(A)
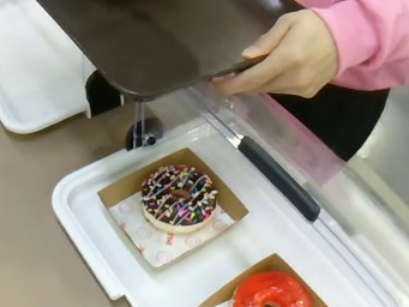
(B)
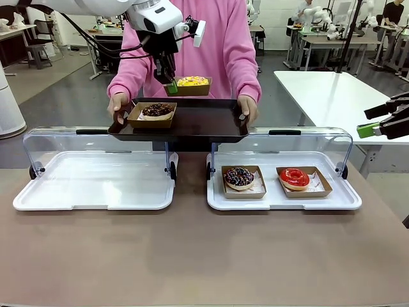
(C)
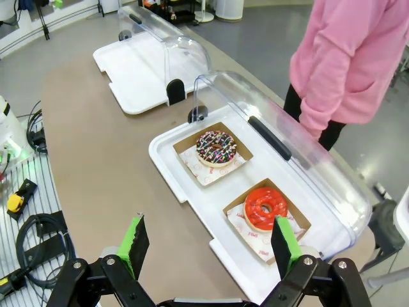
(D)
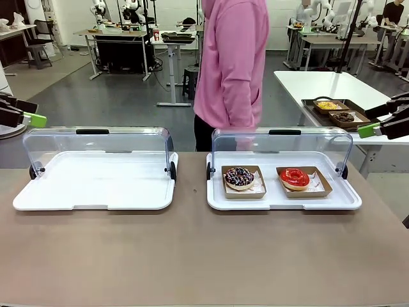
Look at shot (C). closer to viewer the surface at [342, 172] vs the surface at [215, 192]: the surface at [342, 172]
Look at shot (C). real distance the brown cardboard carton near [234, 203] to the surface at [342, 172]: 8.7 inches
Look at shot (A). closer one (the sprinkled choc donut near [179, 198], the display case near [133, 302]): the display case
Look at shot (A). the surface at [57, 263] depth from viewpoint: 19.1 inches
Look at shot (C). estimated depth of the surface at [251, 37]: 107.8 inches
